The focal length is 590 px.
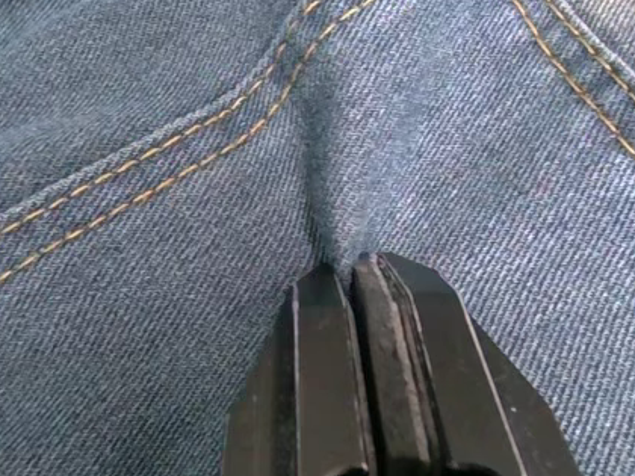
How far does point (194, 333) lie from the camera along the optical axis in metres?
0.091

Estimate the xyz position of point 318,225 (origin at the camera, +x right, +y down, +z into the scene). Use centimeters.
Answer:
(0.0, -0.2, 9.6)

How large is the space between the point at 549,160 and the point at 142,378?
74 millimetres

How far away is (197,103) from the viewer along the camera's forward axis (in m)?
0.100

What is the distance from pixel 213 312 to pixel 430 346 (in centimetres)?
3.8

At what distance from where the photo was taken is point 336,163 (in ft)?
0.315

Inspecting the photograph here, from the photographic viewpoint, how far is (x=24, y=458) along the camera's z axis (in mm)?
83

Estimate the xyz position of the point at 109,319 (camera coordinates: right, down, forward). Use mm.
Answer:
(-32, 13, 90)

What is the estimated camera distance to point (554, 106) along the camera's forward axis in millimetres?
102

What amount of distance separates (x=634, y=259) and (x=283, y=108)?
0.202 ft

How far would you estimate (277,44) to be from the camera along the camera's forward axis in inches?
4.02

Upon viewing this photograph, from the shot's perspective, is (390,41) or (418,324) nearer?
(418,324)

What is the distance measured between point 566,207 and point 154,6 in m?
0.081

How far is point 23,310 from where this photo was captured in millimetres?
89

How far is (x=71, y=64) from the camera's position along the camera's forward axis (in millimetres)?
104

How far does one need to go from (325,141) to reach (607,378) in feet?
0.183

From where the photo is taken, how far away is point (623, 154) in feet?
0.322

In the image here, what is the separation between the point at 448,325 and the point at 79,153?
0.212 ft

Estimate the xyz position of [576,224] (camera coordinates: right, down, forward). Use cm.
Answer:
(4.1, -0.2, 9.6)

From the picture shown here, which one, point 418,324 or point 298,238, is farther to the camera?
point 298,238
